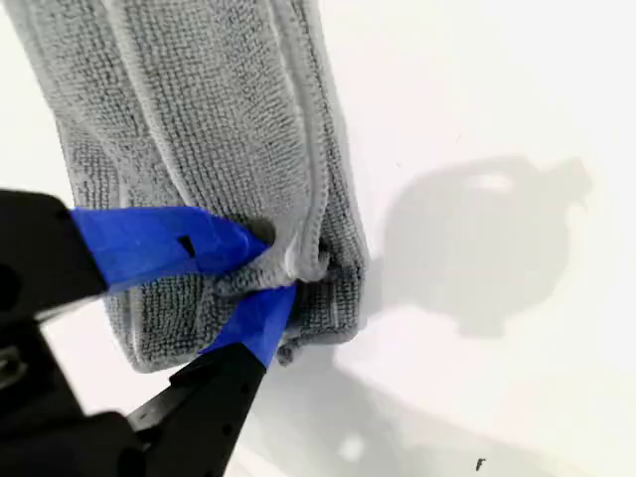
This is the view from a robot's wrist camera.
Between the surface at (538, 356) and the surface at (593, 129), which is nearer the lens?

The surface at (593, 129), it seems.

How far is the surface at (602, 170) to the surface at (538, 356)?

roughly 2.5in

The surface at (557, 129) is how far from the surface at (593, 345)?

I'd say 2.8in.

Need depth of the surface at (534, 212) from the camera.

It's roughly 5.5in from the lens.

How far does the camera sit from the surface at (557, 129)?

Roughly 5.1in.

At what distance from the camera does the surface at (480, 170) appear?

About 5.5in.

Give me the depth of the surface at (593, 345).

It's about 5.7in away.

